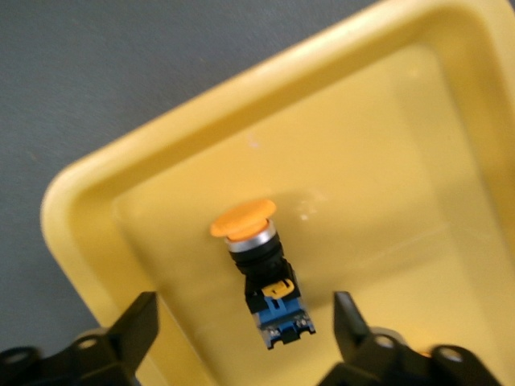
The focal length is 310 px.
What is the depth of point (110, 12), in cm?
17.2
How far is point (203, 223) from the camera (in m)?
0.194
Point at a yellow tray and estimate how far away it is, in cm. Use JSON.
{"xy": [374, 130], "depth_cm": 18.5}
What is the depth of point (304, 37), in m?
0.177
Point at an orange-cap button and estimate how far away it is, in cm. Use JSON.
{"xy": [244, 221], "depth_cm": 16.0}
